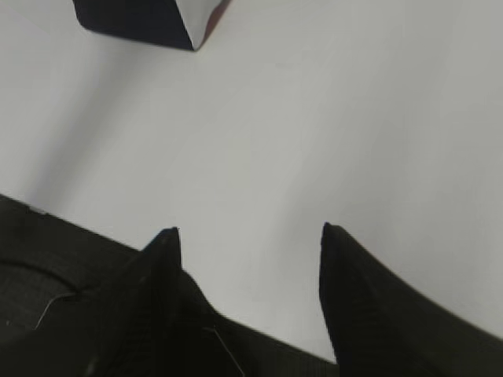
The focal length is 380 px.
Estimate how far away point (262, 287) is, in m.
0.346
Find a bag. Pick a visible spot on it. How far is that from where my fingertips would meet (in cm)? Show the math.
Where the fingertips would meet: at (249, 254), depth ≈ 12.1 cm
Bag: at (141, 20), depth ≈ 39.0 cm
Forward = object depth − fingertip depth = 39.0 − 12.1 = 26.9 cm
Right of the fingertips ≈ -11.1 cm
Down from the fingertips ≈ -17.9 cm
Straight-line distance = √(forward² + right² + down²) = √(26.9² + (-11.1)² + (-17.9)²) = 34.2 cm
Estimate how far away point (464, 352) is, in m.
0.060
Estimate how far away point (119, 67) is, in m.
0.435
